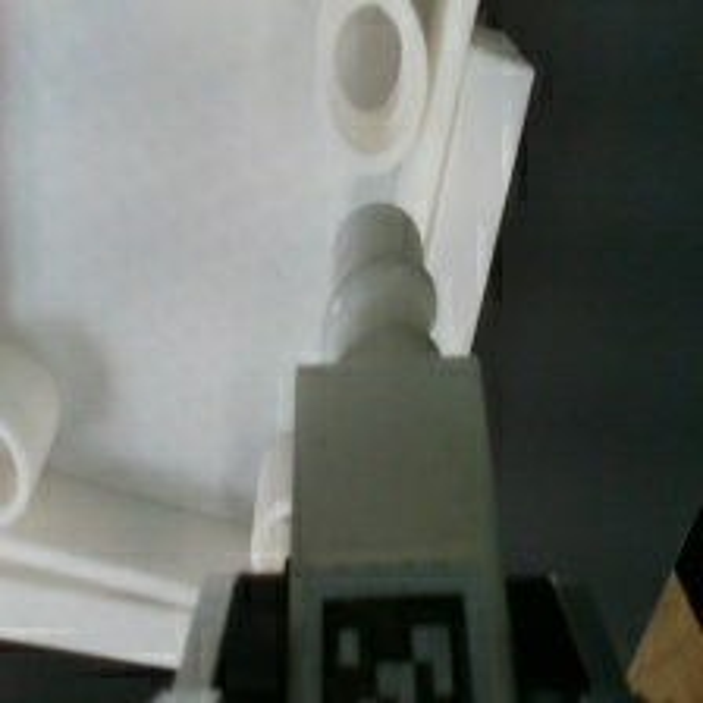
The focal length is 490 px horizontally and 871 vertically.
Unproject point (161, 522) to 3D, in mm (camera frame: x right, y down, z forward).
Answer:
(-84, 43, 214)

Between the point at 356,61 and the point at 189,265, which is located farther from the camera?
the point at 189,265

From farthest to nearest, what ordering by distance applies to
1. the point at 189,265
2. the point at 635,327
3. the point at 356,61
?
the point at 635,327 → the point at 189,265 → the point at 356,61

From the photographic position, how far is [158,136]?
0.173 meters

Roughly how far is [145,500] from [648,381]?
224 millimetres

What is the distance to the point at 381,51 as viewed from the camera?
6.51 inches

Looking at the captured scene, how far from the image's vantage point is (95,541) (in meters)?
0.205

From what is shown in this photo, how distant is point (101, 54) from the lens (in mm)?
164

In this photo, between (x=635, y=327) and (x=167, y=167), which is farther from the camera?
(x=635, y=327)

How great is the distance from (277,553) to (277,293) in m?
0.056

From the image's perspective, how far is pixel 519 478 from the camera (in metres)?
0.235

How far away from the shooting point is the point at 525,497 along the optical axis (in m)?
0.240

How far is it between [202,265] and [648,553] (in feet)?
0.758

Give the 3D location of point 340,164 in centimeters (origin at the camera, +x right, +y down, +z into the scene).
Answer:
(-0.6, -3.7, 17.8)

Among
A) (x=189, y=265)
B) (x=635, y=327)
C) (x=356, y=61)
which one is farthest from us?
(x=635, y=327)

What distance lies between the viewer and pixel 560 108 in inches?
7.16

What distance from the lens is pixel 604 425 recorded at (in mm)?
229

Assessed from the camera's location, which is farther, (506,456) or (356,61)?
(506,456)

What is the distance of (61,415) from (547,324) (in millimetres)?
202

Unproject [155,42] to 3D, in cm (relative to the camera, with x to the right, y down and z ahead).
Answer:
(-6.6, -5.6, 16.4)

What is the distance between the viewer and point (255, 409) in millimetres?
210

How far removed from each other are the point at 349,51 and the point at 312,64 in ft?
0.043

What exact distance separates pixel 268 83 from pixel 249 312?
5.2 centimetres
